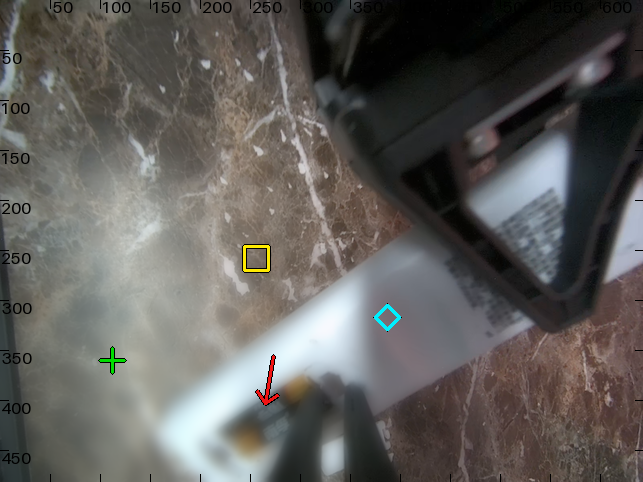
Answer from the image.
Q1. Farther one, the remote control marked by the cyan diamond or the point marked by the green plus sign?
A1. the point marked by the green plus sign

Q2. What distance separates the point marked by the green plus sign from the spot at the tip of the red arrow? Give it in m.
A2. 0.158 metres

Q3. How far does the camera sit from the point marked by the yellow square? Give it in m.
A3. 0.215 metres

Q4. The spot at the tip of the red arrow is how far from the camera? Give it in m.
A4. 0.097 metres

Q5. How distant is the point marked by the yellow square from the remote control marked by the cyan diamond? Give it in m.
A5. 0.149 metres

